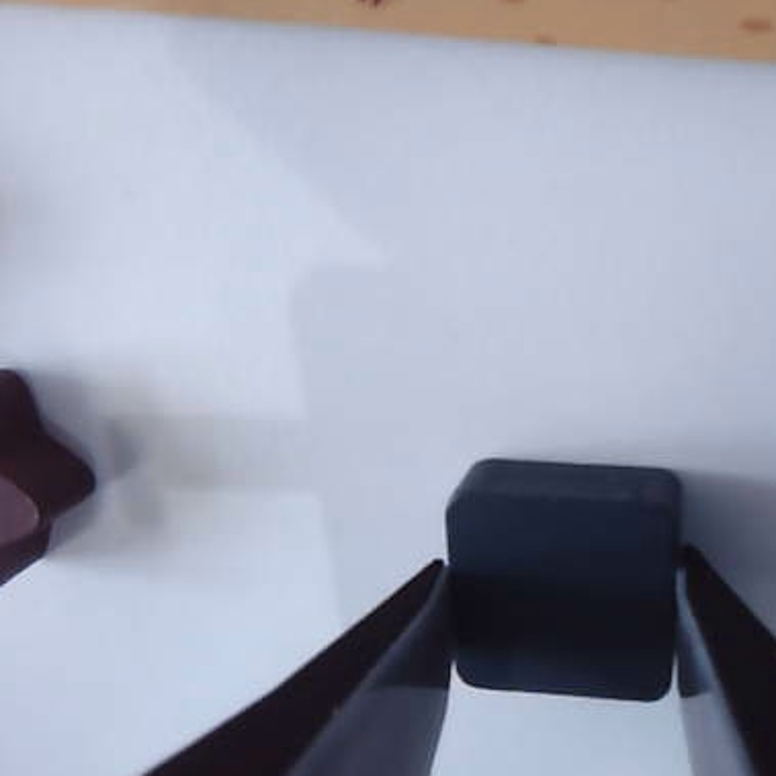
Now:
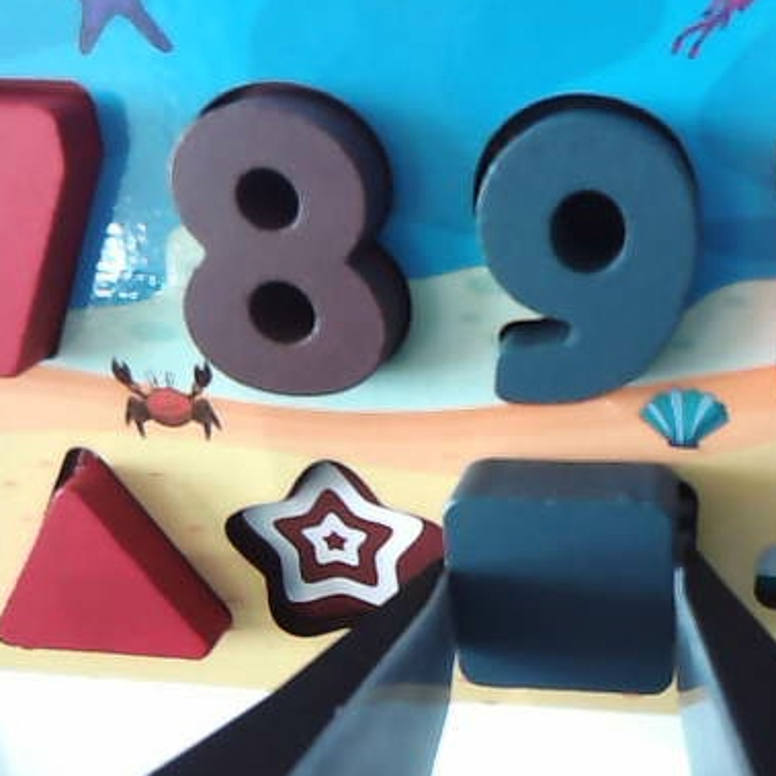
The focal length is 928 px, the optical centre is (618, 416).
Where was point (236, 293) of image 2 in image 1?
out of view
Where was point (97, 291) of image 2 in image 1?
out of view
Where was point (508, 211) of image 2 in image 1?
out of view
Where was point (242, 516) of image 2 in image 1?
out of view
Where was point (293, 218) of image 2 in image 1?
out of view
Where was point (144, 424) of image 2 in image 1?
out of view
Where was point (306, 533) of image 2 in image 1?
out of view
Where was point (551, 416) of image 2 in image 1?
out of view
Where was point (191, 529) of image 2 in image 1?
out of view
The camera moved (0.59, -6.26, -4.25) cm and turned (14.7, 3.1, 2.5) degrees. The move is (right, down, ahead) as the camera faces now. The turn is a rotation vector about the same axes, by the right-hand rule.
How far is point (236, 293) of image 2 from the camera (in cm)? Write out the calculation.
In image 1: out of view, so can't triangulate
Depth ≈ 11.8 cm
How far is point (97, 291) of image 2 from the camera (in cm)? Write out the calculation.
In image 1: out of view, so can't triangulate
Depth ≈ 12.7 cm
